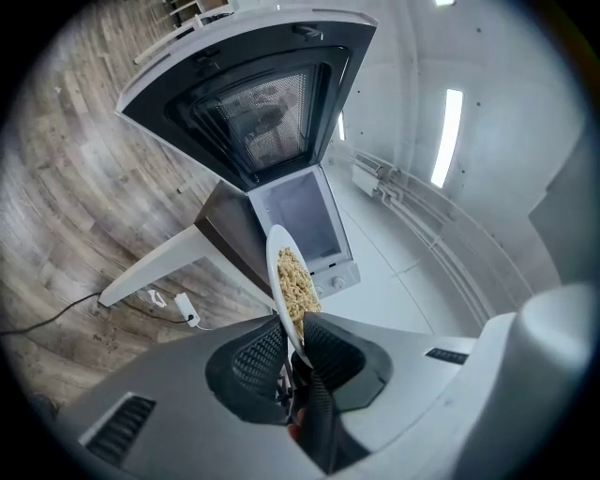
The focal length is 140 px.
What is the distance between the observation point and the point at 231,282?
4.522 ft

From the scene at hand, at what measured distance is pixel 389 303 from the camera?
1.81 meters

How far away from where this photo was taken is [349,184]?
3.79 metres

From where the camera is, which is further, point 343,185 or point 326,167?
point 326,167

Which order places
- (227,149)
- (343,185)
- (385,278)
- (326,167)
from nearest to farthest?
(227,149) → (385,278) → (343,185) → (326,167)

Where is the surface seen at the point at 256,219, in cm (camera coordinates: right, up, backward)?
(-14.1, 6.4, -44.8)

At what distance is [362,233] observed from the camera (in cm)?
266.5

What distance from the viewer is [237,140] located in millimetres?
187

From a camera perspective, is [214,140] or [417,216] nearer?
[214,140]

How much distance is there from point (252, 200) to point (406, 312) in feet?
7.95

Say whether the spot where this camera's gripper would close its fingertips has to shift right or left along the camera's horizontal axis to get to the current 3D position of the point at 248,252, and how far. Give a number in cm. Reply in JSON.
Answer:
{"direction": "left", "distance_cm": 11.6}

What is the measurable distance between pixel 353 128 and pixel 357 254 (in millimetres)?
3368

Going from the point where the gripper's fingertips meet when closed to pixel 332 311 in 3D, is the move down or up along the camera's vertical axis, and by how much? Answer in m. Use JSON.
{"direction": "down", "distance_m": 1.015}

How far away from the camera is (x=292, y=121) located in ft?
0.62

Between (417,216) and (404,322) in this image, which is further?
(417,216)

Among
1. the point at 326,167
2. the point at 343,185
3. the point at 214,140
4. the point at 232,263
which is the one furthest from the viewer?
the point at 326,167

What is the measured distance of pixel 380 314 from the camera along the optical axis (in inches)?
68.89

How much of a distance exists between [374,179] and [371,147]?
3.299 ft

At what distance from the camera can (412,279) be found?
1.91m

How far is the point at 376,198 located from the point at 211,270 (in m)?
3.60

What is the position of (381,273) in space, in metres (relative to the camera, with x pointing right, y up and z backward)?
(1.335, -0.557, -2.118)

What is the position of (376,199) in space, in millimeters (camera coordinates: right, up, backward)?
(1870, 987, -3157)

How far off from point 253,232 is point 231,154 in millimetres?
212

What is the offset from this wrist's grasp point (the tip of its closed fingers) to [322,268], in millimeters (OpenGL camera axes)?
(66, -44, -355)

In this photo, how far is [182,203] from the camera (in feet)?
3.42

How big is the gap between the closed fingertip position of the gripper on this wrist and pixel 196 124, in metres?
0.23

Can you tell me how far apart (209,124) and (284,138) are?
0.14m
